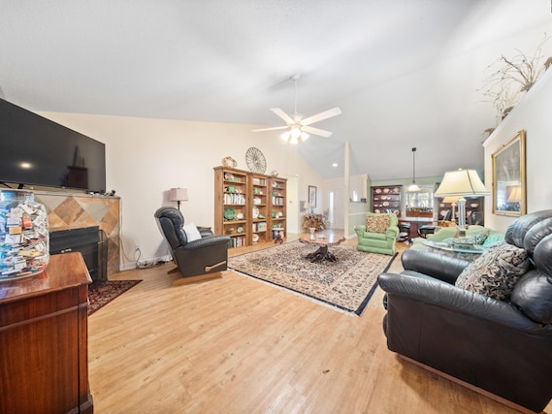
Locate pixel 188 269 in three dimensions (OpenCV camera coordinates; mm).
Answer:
(-1153, 805, 2522)

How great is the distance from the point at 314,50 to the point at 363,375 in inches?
113

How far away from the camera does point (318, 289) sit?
2444 mm

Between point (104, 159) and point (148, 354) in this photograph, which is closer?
point (148, 354)

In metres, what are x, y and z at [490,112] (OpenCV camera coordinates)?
(4.21, -1.87, 4.22)

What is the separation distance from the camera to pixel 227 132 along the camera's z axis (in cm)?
455

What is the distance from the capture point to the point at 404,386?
1.23m

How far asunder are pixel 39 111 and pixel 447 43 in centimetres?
511

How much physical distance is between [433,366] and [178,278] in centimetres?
269

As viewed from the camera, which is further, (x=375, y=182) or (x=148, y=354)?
(x=375, y=182)

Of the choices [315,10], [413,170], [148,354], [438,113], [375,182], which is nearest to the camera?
[148,354]

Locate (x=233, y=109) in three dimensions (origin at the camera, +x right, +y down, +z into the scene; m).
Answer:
(-0.77, -1.72, 3.45)

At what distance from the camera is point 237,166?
4.81 meters

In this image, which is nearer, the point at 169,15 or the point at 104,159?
the point at 169,15

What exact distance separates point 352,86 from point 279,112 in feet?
5.07

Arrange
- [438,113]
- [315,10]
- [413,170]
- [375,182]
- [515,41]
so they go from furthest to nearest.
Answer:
[375,182] > [413,170] > [438,113] > [515,41] > [315,10]

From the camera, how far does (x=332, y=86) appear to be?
321 cm

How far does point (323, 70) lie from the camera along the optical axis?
2.62 metres

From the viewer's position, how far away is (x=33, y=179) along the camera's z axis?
1900mm

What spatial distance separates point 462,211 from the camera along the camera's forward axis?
7.56 feet

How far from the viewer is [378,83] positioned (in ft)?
11.7

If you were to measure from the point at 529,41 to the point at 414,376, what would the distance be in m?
4.05

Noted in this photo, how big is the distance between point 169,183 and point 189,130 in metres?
1.16
